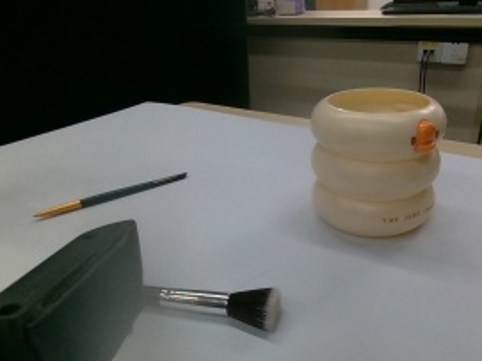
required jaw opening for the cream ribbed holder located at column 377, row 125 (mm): 95
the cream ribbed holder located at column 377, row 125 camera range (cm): 26.0
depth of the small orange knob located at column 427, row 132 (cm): 26.1
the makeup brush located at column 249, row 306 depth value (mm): 226
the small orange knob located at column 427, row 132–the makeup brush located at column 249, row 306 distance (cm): 16.3
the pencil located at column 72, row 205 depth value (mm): 362
